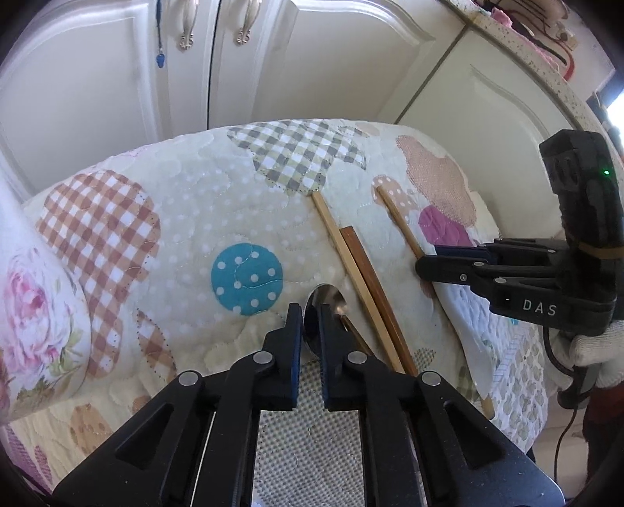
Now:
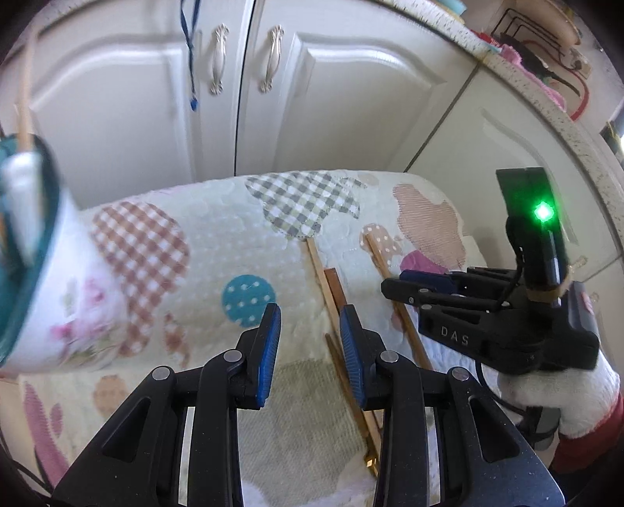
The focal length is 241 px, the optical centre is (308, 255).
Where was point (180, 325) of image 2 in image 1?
[158, 325]
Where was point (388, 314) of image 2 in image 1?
[417, 280]
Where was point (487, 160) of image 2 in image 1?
[480, 118]
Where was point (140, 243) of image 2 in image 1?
[98, 221]
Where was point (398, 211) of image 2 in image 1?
[405, 163]
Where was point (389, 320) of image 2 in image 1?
[418, 286]
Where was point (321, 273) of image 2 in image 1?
[336, 234]
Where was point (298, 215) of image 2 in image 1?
[297, 166]
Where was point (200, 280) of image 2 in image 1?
[178, 259]
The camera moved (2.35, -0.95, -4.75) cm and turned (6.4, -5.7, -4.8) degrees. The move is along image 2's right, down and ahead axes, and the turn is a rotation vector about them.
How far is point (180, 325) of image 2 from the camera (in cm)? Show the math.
In image 1: (158, 325)
Lens distortion: too large to triangulate
Estimated depth ~ 15.6 cm
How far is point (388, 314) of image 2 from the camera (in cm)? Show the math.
In image 1: (417, 280)
Lens distortion: too large to triangulate
Estimated depth ~ 20.3 cm
